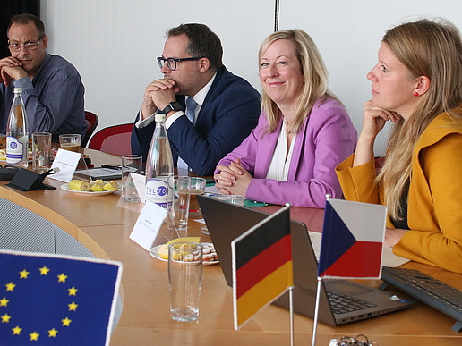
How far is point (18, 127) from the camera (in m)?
3.19
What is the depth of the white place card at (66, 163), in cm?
293.7
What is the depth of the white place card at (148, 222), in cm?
222.0
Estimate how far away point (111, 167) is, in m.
3.12
